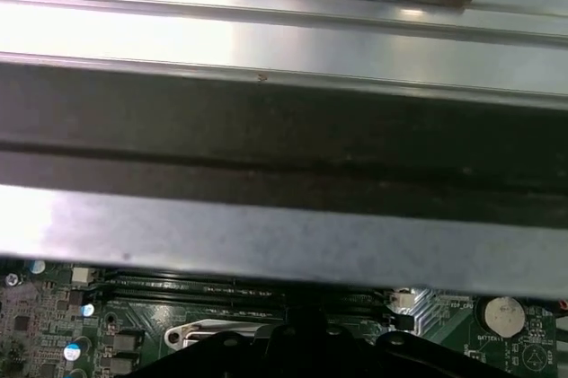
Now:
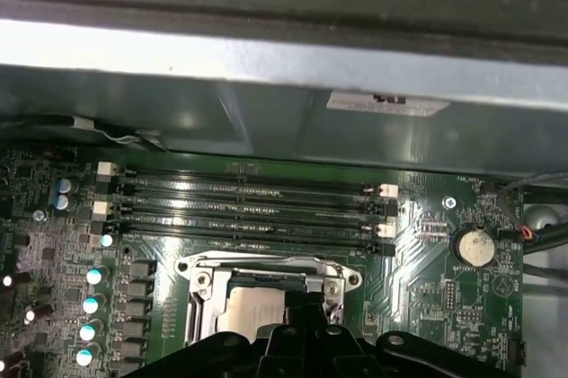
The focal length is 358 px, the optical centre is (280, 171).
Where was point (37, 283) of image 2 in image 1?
[7, 357]
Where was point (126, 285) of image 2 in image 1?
[109, 359]
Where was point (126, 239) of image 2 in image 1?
[110, 305]
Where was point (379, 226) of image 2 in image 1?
[396, 295]
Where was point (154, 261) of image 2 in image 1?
[141, 331]
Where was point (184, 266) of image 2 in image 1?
[175, 336]
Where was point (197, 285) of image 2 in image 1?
hidden
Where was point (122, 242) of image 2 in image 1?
[106, 309]
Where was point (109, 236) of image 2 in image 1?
[90, 305]
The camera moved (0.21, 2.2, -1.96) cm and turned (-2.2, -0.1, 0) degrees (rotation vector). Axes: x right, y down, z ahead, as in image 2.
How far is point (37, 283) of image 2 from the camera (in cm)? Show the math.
Same point in image 1: (7, 357)
Lens distortion: small
Without the rotation = (7, 357) rotated by (2.2, 0.1, 0) degrees = (13, 340)
Parallax in y = 340 - 283 = 57 px
Pixels from centre = 340 - 171 = 169 px
Depth = (focal length * move down - pixels from centre * move ahead) / parallax = (358 * 2.2 - 169 * (-1.96)) / 57 = (787.6 - (-331.24)) / 57 = 1118.84 / 57 = 19.6 cm
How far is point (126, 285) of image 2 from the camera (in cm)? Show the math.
Same point in image 1: (109, 359)
Lens distortion: small
Without the rotation = (109, 359) rotated by (2.2, 0.1, 0) degrees = (113, 342)
Parallax in y = 342 - 285 = 57 px
Pixels from centre = 342 - 171 = 171 px
Depth = (focal length * move down - pixels from centre * move ahead) / parallax = (358 * 2.2 - 171 * (-1.96)) / 57 = (787.6 - (-335.16)) / 57 = 1122.76 / 57 = 19.7 cm
